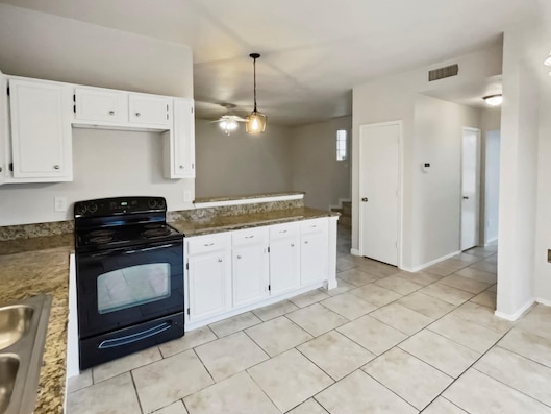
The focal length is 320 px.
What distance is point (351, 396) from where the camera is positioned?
2.01 metres

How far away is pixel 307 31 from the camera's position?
308 centimetres

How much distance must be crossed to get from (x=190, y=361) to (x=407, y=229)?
11.1 ft

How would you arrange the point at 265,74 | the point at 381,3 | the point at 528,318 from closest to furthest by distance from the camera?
the point at 381,3, the point at 528,318, the point at 265,74

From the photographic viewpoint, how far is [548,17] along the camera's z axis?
113 inches

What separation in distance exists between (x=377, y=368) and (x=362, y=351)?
22 cm

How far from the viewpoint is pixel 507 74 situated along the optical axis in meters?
3.03

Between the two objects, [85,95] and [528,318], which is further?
[528,318]

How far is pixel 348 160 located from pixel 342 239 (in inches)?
93.6

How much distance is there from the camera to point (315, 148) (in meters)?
8.69

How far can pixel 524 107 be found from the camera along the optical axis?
3.07 m

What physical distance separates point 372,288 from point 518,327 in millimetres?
1371

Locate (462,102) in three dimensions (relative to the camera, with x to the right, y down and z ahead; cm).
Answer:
(279, -154, 502)

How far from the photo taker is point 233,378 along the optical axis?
2163 millimetres

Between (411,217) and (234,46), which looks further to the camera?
(411,217)

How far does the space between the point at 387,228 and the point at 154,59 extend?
3.67m

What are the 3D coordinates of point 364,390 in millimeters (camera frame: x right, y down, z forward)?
(571, 1192, 2068)

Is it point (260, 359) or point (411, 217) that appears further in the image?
point (411, 217)

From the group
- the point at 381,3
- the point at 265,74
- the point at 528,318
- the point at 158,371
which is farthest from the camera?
the point at 265,74

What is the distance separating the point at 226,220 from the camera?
323 cm

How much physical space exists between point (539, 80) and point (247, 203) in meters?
3.12

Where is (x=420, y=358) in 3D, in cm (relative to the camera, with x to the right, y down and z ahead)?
(109, 114, 243)

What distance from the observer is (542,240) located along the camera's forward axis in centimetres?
342
